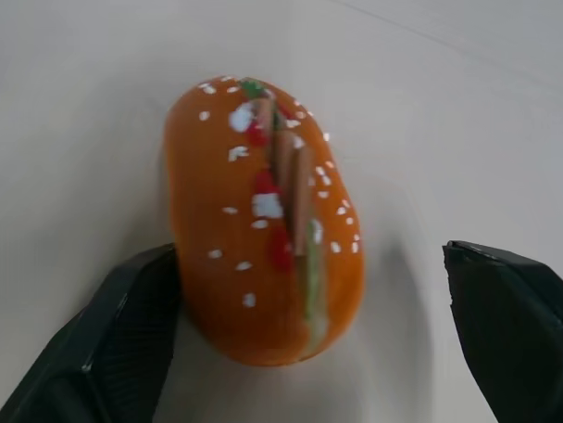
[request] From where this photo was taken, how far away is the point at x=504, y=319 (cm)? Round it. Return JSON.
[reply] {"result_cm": 7}
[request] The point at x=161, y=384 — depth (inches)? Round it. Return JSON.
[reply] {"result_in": 3}
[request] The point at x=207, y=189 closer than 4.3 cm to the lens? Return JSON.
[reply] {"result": false}
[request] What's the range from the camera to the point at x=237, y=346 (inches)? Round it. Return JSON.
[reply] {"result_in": 3}
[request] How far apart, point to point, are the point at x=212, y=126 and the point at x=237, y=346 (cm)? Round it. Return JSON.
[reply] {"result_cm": 5}
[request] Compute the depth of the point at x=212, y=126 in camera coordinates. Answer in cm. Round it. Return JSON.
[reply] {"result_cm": 8}
